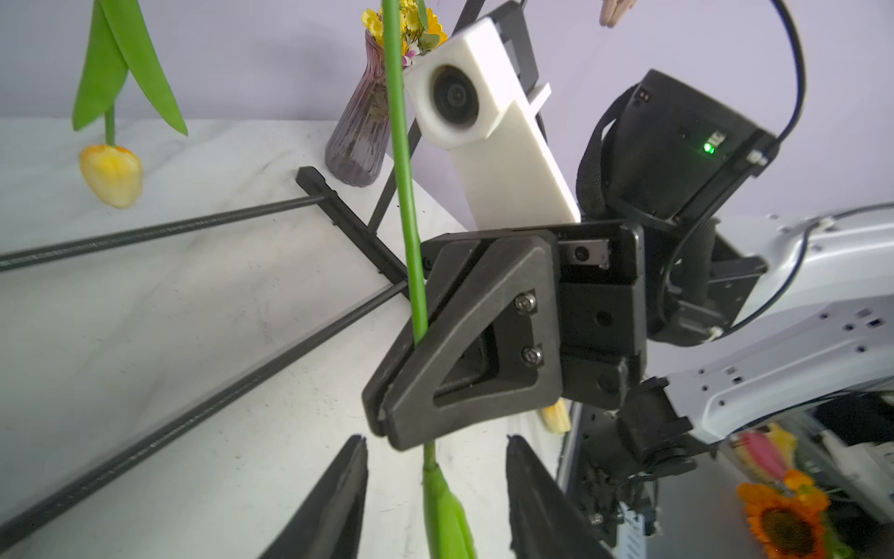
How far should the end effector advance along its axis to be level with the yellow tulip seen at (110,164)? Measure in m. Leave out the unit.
0.230
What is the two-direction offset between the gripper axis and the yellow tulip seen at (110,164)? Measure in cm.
left: 29.5 / up: 4.5
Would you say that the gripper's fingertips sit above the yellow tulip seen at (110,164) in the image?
no
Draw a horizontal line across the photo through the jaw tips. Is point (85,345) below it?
no
